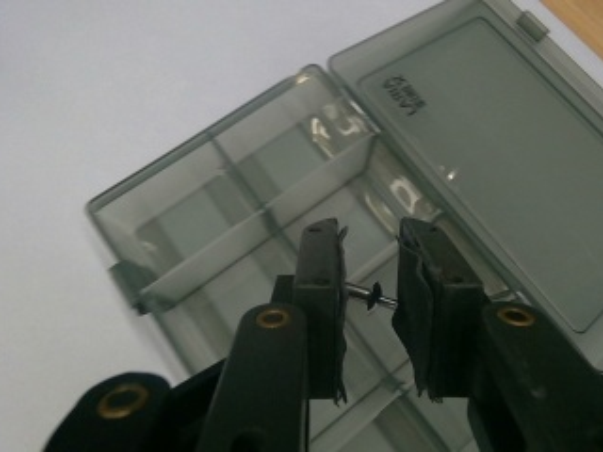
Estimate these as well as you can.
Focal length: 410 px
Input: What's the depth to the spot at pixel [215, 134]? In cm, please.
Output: 20.3 centimetres.
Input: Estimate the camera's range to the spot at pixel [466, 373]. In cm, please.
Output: The camera is 7.4 centimetres from the spot at pixel [466, 373].
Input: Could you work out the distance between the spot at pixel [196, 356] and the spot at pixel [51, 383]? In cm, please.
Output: I'd say 7.1 centimetres.
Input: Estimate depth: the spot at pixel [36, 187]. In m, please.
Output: Estimated at 0.240 metres.
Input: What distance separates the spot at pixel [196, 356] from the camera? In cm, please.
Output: Around 21.0 centimetres.
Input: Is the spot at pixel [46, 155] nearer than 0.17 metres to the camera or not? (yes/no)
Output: No.
